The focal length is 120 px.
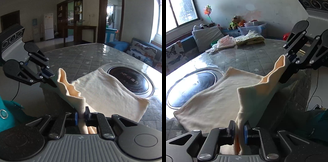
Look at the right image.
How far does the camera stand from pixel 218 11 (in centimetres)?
224.7

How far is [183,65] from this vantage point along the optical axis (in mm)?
698

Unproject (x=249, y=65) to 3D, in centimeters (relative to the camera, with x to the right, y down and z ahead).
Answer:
(1.3, -6.4, 48.5)

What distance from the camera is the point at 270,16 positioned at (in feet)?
5.615

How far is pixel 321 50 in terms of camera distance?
0.506ft

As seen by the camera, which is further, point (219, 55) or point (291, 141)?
point (219, 55)

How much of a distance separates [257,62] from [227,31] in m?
1.990

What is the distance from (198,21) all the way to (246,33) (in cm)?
170.2

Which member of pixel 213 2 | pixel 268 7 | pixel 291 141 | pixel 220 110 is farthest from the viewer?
pixel 213 2

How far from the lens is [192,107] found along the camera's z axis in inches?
12.36

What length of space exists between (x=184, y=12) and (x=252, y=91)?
3326 millimetres

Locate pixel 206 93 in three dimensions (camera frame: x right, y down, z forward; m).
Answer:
(-0.130, 0.038, 0.356)

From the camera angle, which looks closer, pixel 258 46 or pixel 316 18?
pixel 316 18

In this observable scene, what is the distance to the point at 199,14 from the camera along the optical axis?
2619mm

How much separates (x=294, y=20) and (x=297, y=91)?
5.315ft

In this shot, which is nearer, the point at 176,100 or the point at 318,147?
the point at 318,147

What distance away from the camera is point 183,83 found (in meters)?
0.481

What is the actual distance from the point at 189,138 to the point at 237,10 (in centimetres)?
240.3

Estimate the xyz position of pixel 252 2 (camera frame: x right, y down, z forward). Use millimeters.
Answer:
(130, -1405, 1714)

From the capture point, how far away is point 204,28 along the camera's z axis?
2108 millimetres

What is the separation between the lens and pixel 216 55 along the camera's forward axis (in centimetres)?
68.1

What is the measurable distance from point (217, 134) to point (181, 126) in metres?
0.256

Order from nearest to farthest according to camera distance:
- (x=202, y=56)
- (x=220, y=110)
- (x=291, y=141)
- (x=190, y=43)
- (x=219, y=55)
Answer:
(x=291, y=141) < (x=220, y=110) < (x=219, y=55) < (x=202, y=56) < (x=190, y=43)
